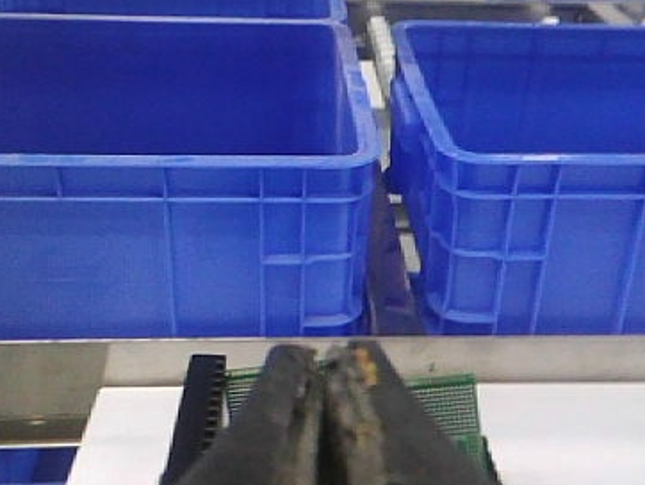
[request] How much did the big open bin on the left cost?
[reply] I can't tell that from a photo.
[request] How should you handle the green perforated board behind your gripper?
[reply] Gently, by its edges, without bending it.
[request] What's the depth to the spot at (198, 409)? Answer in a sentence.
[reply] The spot at (198, 409) sits about 45.2 centimetres away.
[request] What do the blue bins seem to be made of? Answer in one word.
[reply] Plastic
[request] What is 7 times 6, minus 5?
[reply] It's 37.
